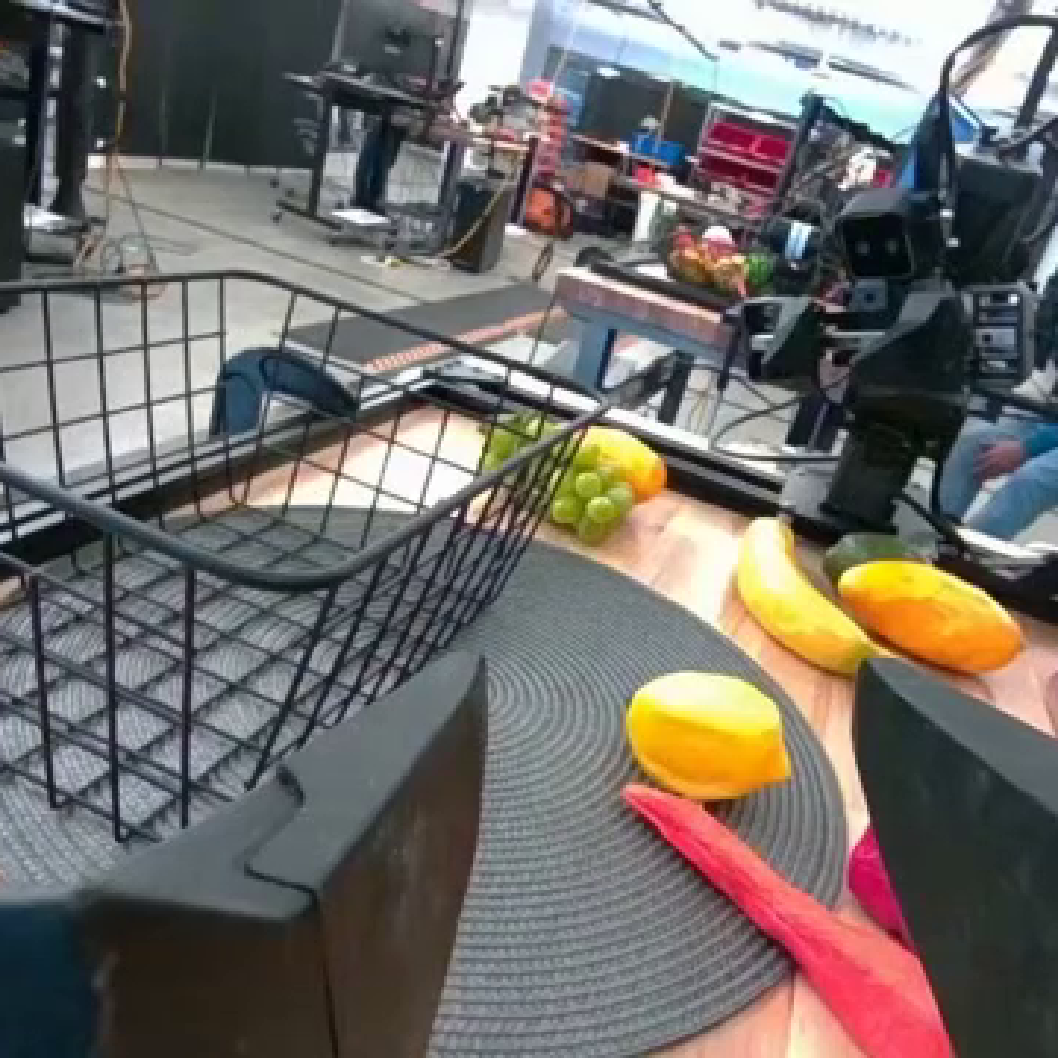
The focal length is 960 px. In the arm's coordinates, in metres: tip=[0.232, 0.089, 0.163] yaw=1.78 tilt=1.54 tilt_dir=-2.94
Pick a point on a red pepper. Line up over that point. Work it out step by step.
Red pepper: at (868, 980)
Going straight down, the gripper lands: below the picture
Gap right in the picture ≈ 0.129 m
Gap up in the picture ≈ 0.149 m
Picture right, in the arm's axes = (cos(yaw), sin(yaw)) = (cos(1.78), sin(1.78)) = (-0.208, 0.978)
Picture up, in the arm's axes = (-sin(yaw), cos(yaw)) = (-0.978, -0.208)
Move = gap right · picture right + gap up · picture up = 0.129 · (-0.208, 0.978) + 0.149 · (-0.978, -0.208) = (-0.173, 0.095) m
New position = tip + move = (0.232, 0.089) + (-0.173, 0.095) = (0.059, 0.184) m
Length of the move = √((-0.173)² + 0.095²) = 0.197 m
Already lined up (within 0.02 m)? 0.197 ≥ 0.02, so no
